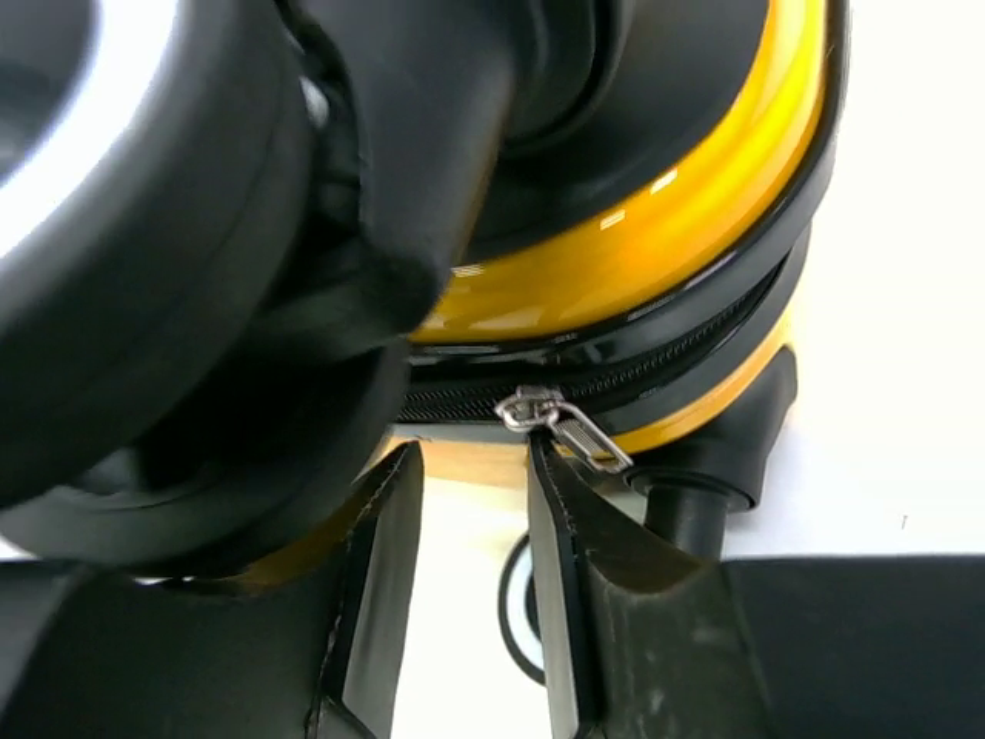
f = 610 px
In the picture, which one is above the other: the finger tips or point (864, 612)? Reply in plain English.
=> The finger tips appear above point (864, 612) in the picture.
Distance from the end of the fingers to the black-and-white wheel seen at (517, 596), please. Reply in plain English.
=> Straight-line range from the fingertips to the black-and-white wheel seen at (517, 596): 0.115 metres.
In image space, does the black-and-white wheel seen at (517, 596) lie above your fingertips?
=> No.
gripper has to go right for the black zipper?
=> Yes.
